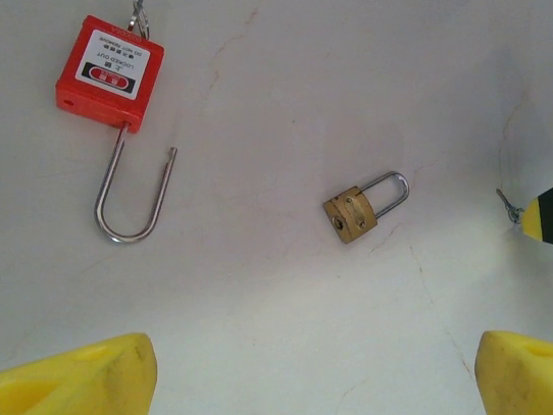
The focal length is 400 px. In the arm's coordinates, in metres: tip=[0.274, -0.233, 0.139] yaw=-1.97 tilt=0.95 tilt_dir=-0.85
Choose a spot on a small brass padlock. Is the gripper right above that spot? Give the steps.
Small brass padlock: at (361, 208)
Going straight down, the gripper lands at: (184, 357)
Error right in the image ≈ 0.099 m
Error up in the image ≈ 0.090 m
Image right, in the arm's axes = (cos(yaw), sin(yaw)) = (cos(-1.97), sin(-1.97)) = (-0.389, -0.921)
Image up, in the arm's axes = (-sin(yaw), cos(yaw)) = (0.921, -0.389)
Move = error right · image right + error up · image up = 0.099 · (-0.389, -0.921) + 0.090 · (0.921, -0.389) = (0.044, -0.126) m
New position = tip + move = (0.274, -0.233) + (0.044, -0.126) = (0.318, -0.359) m
Distance to move = √(0.044² + (-0.126)²) = 0.133 m
Lined up (within 0.02 m)? 0.133 ≥ 0.02, so no
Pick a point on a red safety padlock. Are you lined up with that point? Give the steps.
Red safety padlock: at (109, 70)
Going straight down, the gripper lands at: (184, 357)
Error right in the image ≈ -0.056 m
Error up in the image ≈ 0.130 m
Image right, in the arm's axes = (cos(yaw), sin(yaw)) = (cos(-1.97), sin(-1.97)) = (-0.389, -0.921)
Image up, in the arm's axes = (-sin(yaw), cos(yaw)) = (0.921, -0.389)
Move = error right · image right + error up · image up = -0.056 · (-0.389, -0.921) + 0.130 · (0.921, -0.389) = (0.142, 0.001) m
New position = tip + move = (0.274, -0.233) + (0.142, 0.001) = (0.416, -0.232) m
Distance to move = √(0.142² + 0.001²) = 0.142 m
Lined up (within 0.02 m)? 0.142 ≥ 0.02, so no
